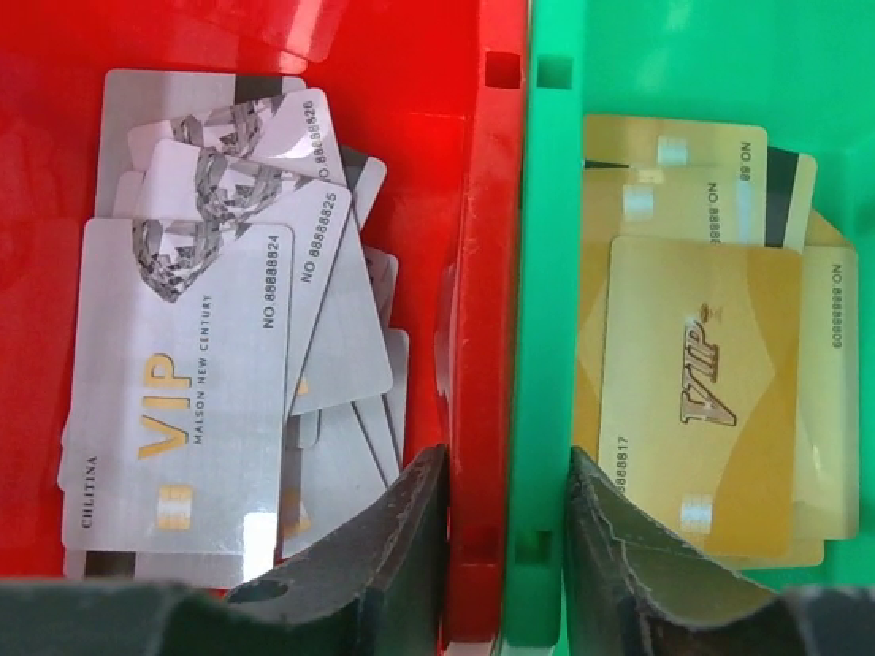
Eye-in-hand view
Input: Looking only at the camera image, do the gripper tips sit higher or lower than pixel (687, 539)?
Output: higher
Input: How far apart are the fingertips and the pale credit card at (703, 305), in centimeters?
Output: 8.0 centimeters
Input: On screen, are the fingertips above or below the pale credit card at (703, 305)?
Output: below
